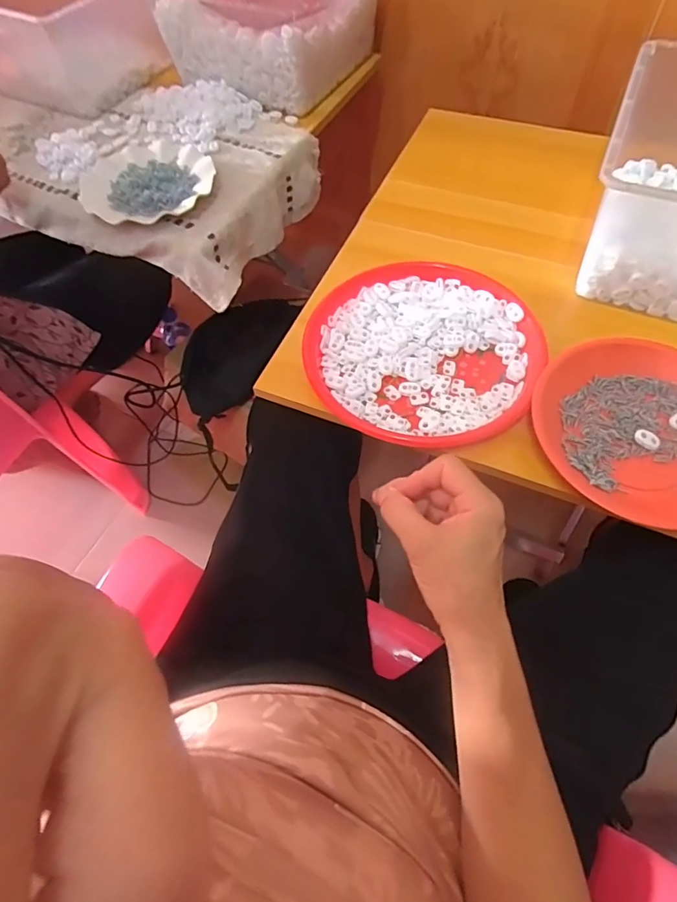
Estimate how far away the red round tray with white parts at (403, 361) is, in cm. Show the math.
Edge pixels: (302, 355), (548, 355)
True span ≈ 26.5 cm
Apparent span = 548 - 302 = 246 px
Focal length ≈ 490 px
Depth = focal length * true span / apparent span = 490 * 26.5 / 246 = 52.8 cm
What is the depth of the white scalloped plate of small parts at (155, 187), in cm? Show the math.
Edge pixels: (80, 202), (213, 162)
True span ≈ 19.7 cm
Apparent span = sqrt((213 - 80)^2 + (202 - 162)^2) = 139 px
Depth = focal length * true span / apparent span = 490 * 19.7 / 139 = 69.4 cm
